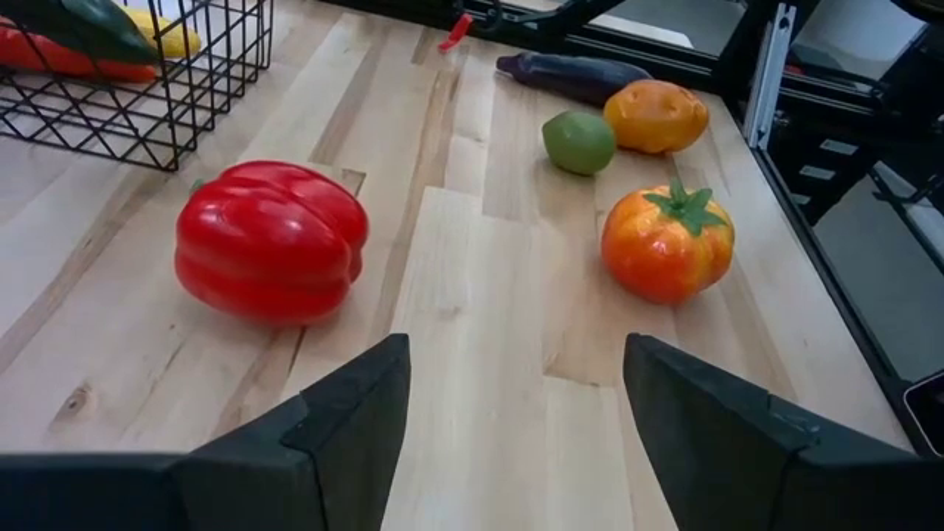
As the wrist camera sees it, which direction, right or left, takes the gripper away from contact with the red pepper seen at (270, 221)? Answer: right
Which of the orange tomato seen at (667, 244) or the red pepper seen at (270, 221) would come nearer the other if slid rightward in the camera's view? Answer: the red pepper
